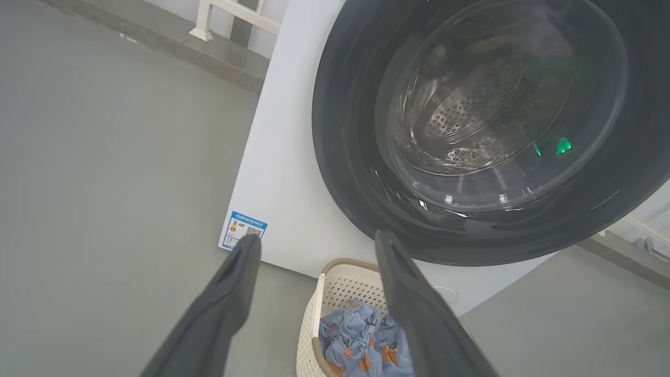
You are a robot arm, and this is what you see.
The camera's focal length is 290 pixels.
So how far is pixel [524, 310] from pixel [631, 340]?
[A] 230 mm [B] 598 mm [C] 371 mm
B

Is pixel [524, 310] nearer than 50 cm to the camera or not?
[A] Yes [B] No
B

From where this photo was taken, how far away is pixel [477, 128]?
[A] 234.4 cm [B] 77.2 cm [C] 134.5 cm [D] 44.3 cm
D

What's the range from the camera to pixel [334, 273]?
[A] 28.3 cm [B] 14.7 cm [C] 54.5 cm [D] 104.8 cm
C

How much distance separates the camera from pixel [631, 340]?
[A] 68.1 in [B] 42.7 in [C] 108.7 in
B

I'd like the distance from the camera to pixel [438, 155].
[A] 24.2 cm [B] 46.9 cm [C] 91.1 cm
B

